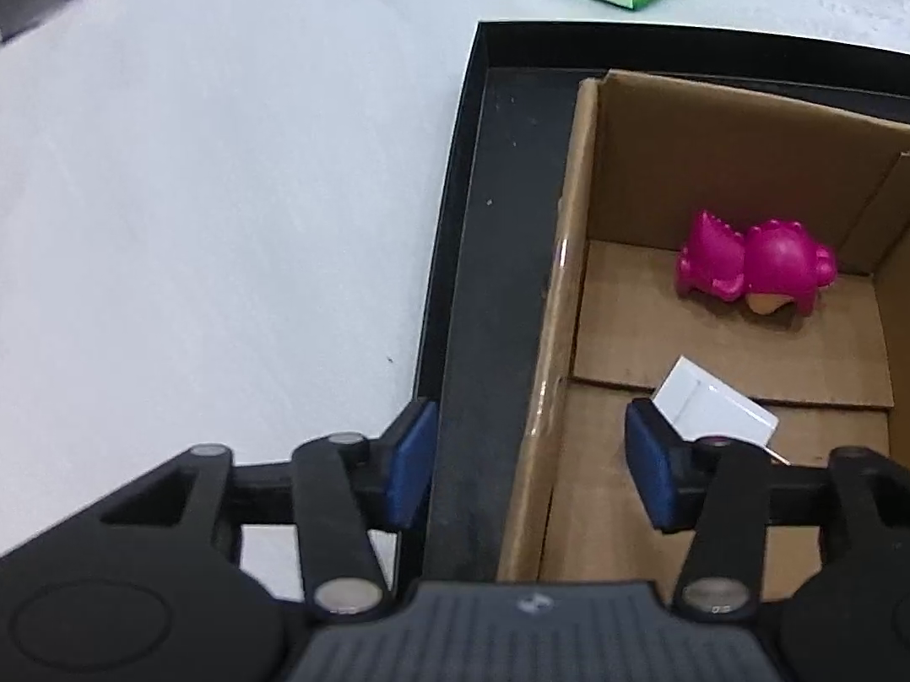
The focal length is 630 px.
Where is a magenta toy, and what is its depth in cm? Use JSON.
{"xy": [776, 265], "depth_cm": 23.2}
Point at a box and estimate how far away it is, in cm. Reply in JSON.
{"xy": [907, 364], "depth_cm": 22.7}
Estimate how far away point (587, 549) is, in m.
0.210
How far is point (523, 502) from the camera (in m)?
0.135
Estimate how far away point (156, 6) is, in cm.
45.4
